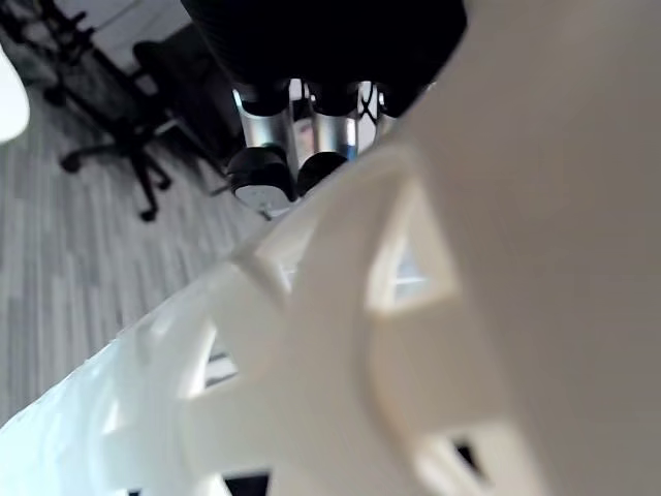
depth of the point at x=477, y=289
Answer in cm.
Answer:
Roughly 7.1 cm.
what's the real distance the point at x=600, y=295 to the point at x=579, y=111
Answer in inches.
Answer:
Roughly 1.4 in.
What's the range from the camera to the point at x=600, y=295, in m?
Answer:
Roughly 0.061 m.
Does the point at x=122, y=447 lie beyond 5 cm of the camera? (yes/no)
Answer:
Yes.
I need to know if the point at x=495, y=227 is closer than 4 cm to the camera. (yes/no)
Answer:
No.
